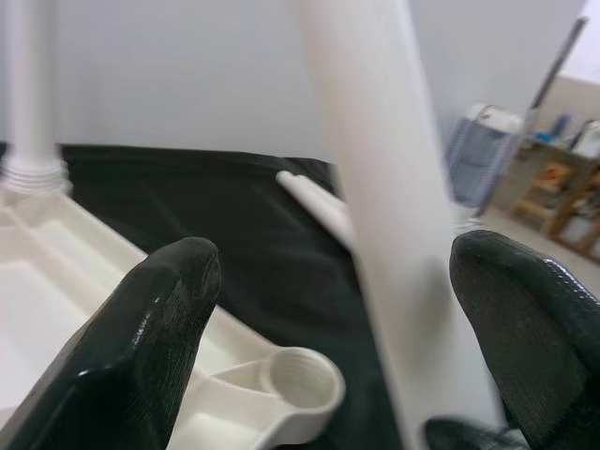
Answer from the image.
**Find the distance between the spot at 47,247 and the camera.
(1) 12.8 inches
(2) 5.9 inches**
(1) 12.8 inches

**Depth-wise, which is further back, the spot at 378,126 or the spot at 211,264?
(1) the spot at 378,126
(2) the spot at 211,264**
(1) the spot at 378,126

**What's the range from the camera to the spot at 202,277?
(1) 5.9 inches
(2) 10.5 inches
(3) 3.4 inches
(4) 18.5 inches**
(3) 3.4 inches

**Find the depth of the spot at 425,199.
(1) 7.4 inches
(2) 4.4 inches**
(2) 4.4 inches

